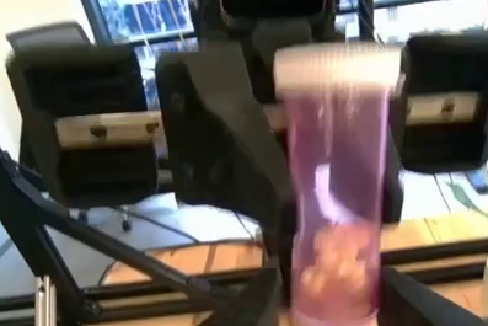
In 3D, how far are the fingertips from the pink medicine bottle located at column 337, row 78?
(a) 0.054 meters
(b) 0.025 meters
(a) 0.054 meters
